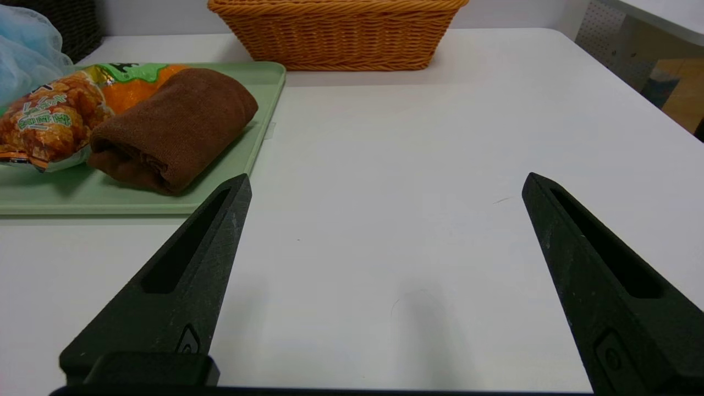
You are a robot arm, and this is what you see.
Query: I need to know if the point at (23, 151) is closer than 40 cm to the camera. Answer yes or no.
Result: yes
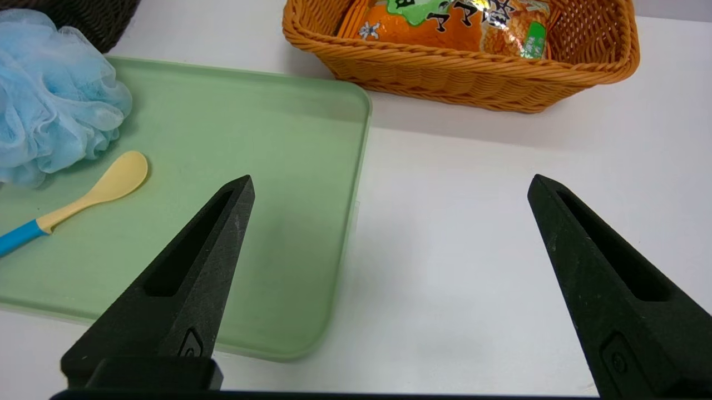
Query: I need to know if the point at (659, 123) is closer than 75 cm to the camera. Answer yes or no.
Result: yes
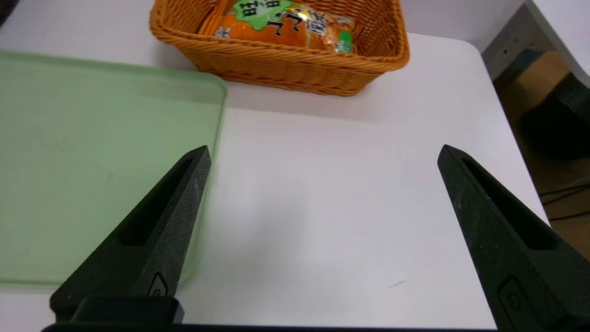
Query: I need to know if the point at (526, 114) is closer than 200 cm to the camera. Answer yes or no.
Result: yes
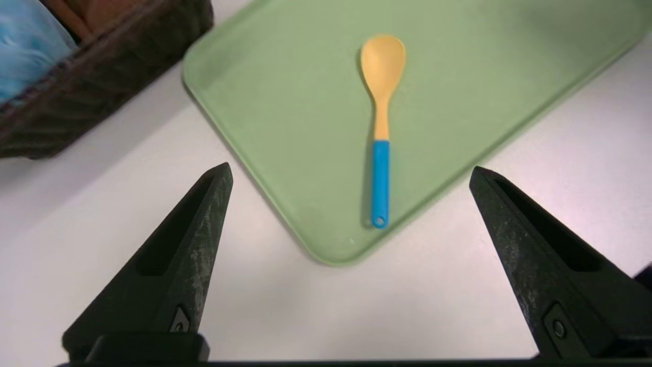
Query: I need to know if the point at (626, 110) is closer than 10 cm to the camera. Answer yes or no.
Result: no
